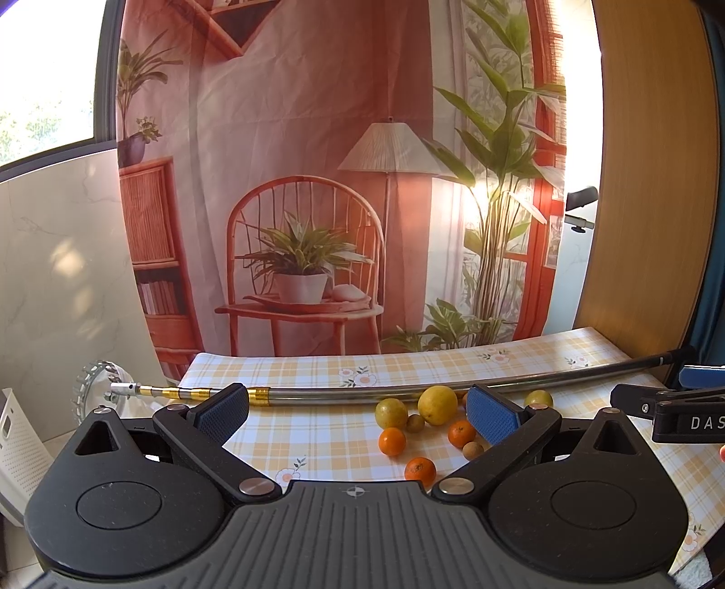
1. In this picture, how far from the camera is the surface at column 579, row 332? [metres]
That's 0.691m.
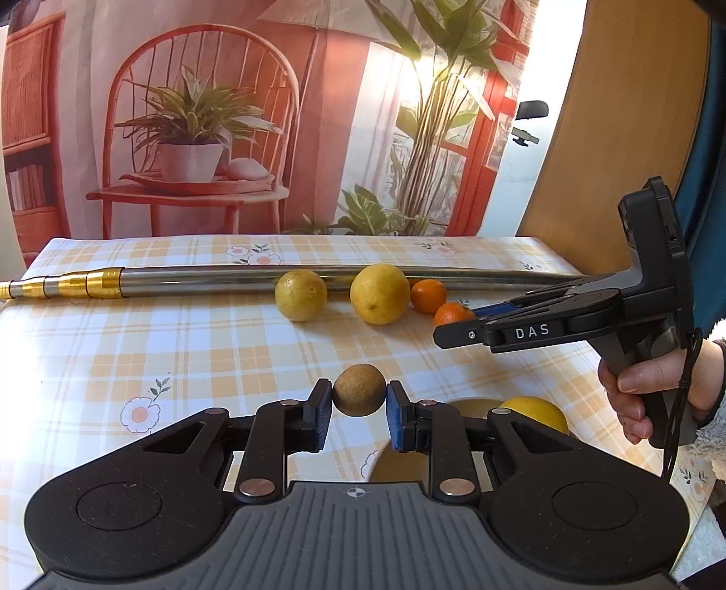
2. In this picture, how far from the camera is the surface at column 234, row 126? [metres]
That's 0.570m.
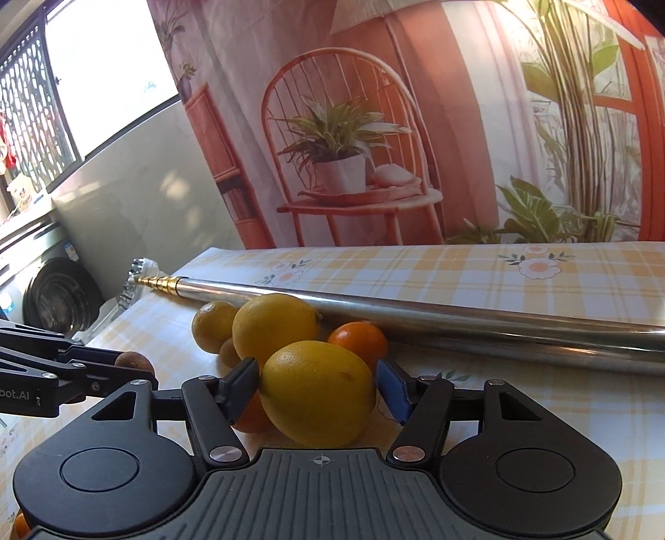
3. In this picture, how far from the camera is the surface at column 520, row 195? [metres]
That's 0.436m.
